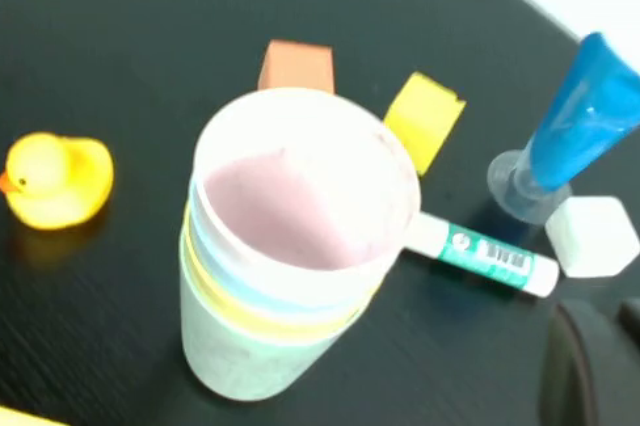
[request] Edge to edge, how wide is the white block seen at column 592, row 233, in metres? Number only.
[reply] 0.044
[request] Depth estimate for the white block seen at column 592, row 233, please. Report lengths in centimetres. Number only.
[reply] 42.8
